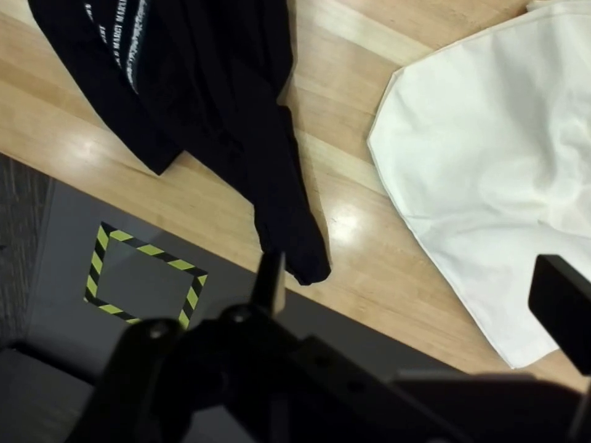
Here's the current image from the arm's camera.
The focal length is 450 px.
1. Need depth of pixel (x=89, y=234) from the camera. Report lengths in meters.
It's about 1.85 meters away.
2. How far from pixel (x=7, y=174) is pixel (x=89, y=234) (meters)?
Estimated: 0.38 meters.
3. Checking: how far is pixel (x=245, y=293) from my camera right now (meters)?
Estimated at 1.80 meters.
4. Estimate depth: pixel (x=459, y=174). Report lengths in meters.
0.45 meters.
